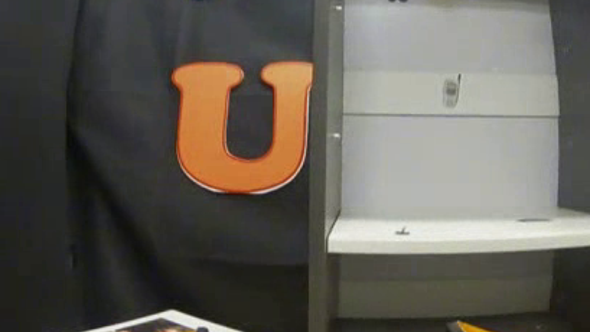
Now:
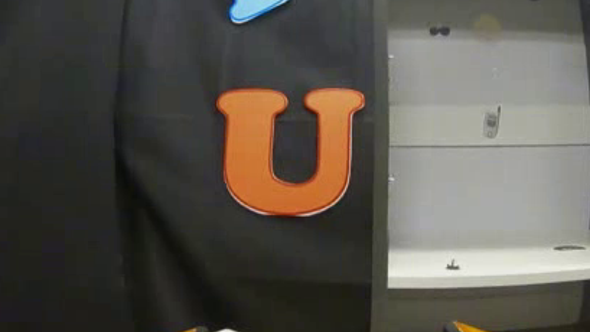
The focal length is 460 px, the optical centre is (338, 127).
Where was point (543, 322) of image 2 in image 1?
[514, 308]
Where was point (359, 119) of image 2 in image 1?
[316, 92]
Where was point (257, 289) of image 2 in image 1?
[207, 269]
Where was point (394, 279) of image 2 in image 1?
[337, 242]
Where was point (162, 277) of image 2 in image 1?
[111, 256]
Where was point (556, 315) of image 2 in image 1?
[527, 301]
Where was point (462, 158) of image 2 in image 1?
[419, 127]
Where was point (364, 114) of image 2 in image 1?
[320, 86]
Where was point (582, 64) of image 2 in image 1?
[547, 33]
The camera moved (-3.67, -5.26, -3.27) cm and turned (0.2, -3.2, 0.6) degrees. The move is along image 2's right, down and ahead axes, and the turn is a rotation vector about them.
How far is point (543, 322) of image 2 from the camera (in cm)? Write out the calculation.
In image 1: (514, 308)
Lens distortion: too large to triangulate
Depth by eye ≈ 65.6 cm
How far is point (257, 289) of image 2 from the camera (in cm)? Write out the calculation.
In image 1: (207, 269)
Lens distortion: too large to triangulate
Depth by eye ≈ 91.2 cm
